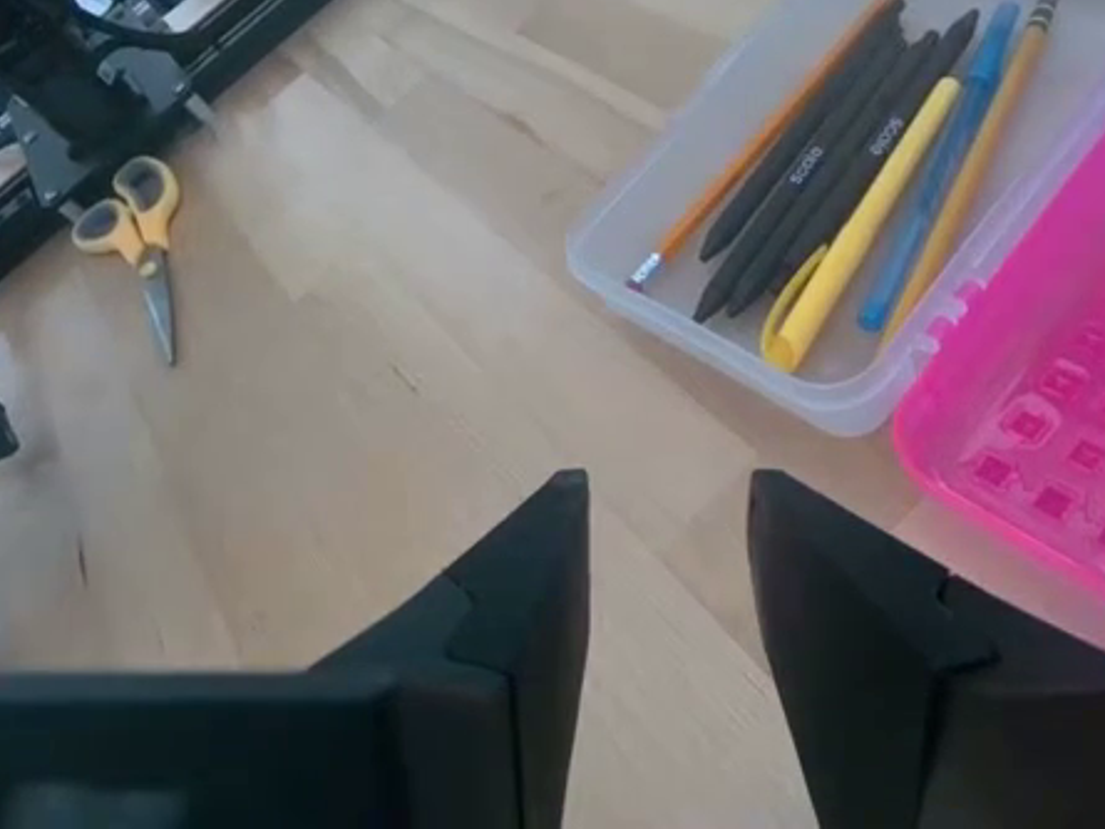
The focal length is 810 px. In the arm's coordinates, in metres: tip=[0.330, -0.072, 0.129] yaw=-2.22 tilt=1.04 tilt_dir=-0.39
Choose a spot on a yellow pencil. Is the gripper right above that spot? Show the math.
Yellow pencil: pixel (1029, 55)
Going straight down, the gripper lands at: (852, 729)
Error right in the image ≈ 0.107 m
Error up in the image ≈ 0.226 m
Image right, in the arm's axes = (cos(yaw), sin(yaw)) = (cos(-2.22), sin(-2.22)) = (-0.605, -0.797)
Image up, in the arm's axes = (-sin(yaw), cos(yaw)) = (0.797, -0.605)
Move = error right * image right + error up * image up = 0.107 * (-0.605, -0.797) + 0.226 * (0.797, -0.605) = (0.115, -0.222) m
Target = tip + move = (0.330, -0.072) + (0.115, -0.222) = (0.445, -0.294) m
Length of the move = sqrt(0.115^2 + (-0.222)^2) = 0.250 m
Lined up (within 0.02 m)? 0.250 >= 0.02, so no
